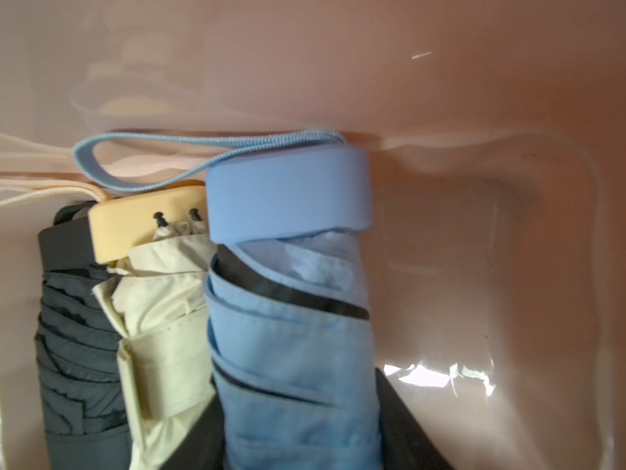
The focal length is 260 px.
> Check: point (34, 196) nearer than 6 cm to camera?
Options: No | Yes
No
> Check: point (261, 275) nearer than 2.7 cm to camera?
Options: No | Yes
No
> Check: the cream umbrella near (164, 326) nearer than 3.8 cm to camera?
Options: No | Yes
No
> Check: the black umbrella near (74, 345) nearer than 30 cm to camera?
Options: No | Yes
Yes
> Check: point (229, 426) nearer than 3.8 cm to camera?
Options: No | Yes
No
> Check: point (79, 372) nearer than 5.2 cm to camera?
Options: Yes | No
No
